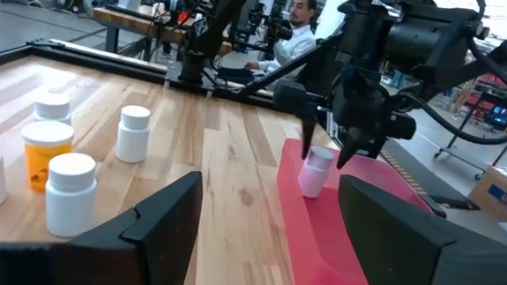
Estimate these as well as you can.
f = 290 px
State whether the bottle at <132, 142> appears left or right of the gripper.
Left.

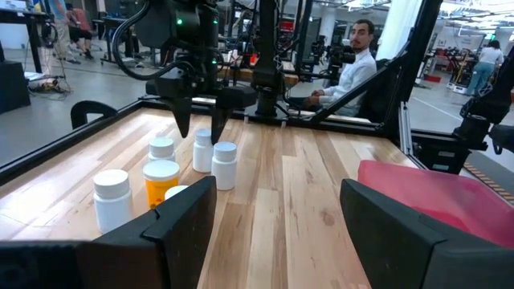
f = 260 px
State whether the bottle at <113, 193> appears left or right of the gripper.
Left.

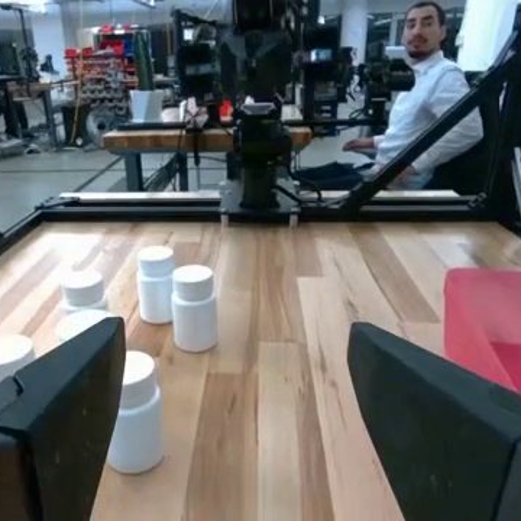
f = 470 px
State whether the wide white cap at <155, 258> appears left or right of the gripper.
Left.

